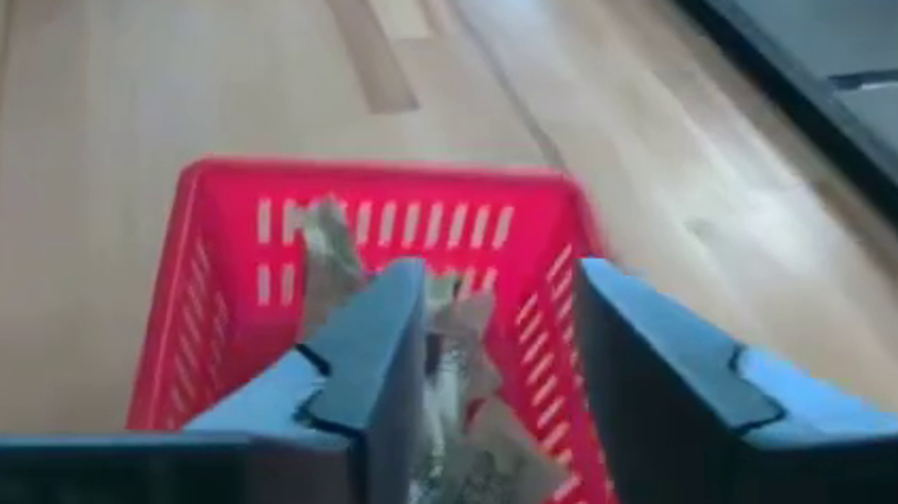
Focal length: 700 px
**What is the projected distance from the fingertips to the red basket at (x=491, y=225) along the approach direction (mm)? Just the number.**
94

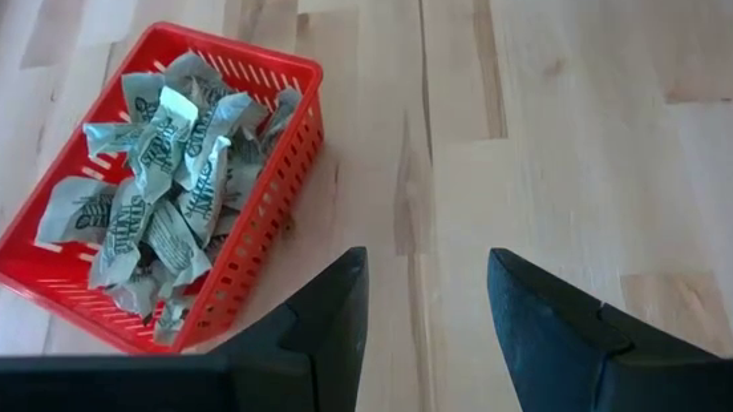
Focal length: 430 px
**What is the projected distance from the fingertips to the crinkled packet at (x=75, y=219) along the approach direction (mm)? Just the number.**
93

